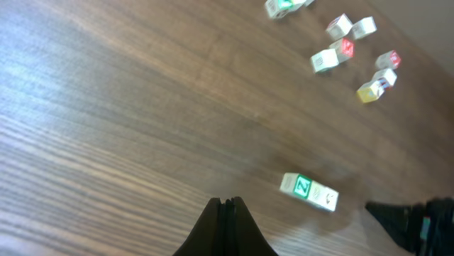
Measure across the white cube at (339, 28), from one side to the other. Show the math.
Physical span: about 3.6 cm
Edges: (333, 20), (345, 35)
Span in pixels = sqrt((345 - 333)^2 + (35 - 20)^2) = 19 px
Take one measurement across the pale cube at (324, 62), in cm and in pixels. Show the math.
Physical span: about 3.2 cm
Edges: (321, 51), (327, 69)
Span in pixels = sqrt((327 - 321)^2 + (69 - 51)^2) = 19 px
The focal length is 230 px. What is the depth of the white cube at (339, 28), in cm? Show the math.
Distance from the camera = focal length * physical span / span in pixels = 230 * 3.6 / 19 = 43.6 cm
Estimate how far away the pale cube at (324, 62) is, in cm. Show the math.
Distance from the camera = focal length * physical span / span in pixels = 230 * 3.2 / 19 = 38.7 cm
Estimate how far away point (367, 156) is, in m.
0.44
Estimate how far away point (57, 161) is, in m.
0.24
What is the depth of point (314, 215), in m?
0.37
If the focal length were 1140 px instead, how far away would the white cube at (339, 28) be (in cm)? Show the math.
Distance from the camera = focal length * physical span / span in pixels = 1140 * 3.6 / 19 = 216.0 cm
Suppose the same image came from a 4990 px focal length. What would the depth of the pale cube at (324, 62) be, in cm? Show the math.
Distance from the camera = focal length * physical span / span in pixels = 4990 * 3.2 / 19 = 840.4 cm
